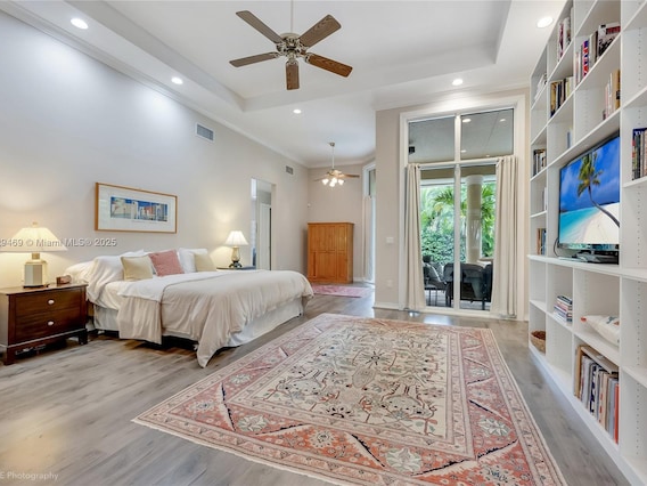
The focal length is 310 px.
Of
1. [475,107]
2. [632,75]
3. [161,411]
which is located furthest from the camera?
[475,107]

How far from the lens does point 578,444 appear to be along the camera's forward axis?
1.55 metres

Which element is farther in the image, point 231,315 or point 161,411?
point 231,315

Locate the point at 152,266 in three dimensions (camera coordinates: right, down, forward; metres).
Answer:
(-2.08, 0.29, 3.81)

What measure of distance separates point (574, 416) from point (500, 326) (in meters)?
2.10

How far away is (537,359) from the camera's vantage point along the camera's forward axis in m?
2.64

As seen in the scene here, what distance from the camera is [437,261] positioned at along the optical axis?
15.5 feet

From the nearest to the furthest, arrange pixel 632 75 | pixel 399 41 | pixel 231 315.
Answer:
pixel 632 75, pixel 231 315, pixel 399 41

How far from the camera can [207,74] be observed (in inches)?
177

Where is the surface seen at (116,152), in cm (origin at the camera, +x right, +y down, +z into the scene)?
(-258, -113, 393)

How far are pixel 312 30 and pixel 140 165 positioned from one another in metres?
3.04

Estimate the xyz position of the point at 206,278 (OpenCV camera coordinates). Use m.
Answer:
(-1.32, 0.41, 3.52)

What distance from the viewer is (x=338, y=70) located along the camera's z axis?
2998mm

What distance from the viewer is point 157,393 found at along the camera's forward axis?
2.17 m

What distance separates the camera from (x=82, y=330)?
3203 millimetres

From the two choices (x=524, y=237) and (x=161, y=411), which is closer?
(x=161, y=411)

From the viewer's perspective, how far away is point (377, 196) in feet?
16.3

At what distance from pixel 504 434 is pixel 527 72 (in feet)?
13.8

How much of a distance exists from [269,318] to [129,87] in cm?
350

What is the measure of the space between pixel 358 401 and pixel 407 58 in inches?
160

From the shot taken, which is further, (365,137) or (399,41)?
(365,137)

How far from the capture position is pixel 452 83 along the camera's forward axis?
4.11 meters

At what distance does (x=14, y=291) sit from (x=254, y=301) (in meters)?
2.02
